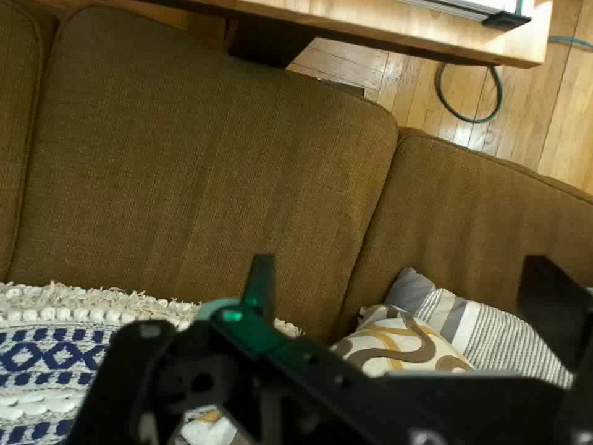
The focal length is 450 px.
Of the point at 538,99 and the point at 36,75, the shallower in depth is the point at 36,75.
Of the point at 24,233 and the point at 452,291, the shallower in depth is the point at 24,233.
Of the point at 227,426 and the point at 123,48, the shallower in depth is the point at 227,426.
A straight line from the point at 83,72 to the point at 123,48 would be 7 centimetres long.
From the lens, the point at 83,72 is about 65 centimetres away.
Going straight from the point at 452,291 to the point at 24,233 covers 72 centimetres.
